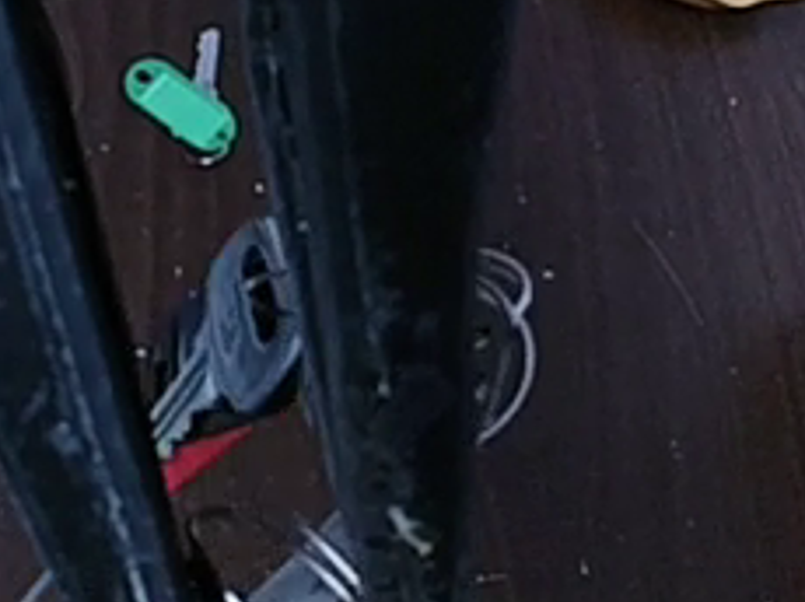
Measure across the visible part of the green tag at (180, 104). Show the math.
True span ≈ 4.9 cm
Endpoints: (135, 67), (230, 145)
Span in the image = √((230 - 135)² + (145 - 67)²) = 123 px
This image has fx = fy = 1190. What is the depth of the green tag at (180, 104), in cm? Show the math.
Distance = focal length · true span / span in the image = 1190 · 4.9 / 123 = 47.4 cm
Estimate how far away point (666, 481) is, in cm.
46.2
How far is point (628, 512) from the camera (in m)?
0.452
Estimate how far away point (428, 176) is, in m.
0.076
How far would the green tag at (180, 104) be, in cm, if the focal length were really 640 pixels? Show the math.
Distance = focal length · true span / span in the image = 640 · 4.9 / 123 = 25.5 cm
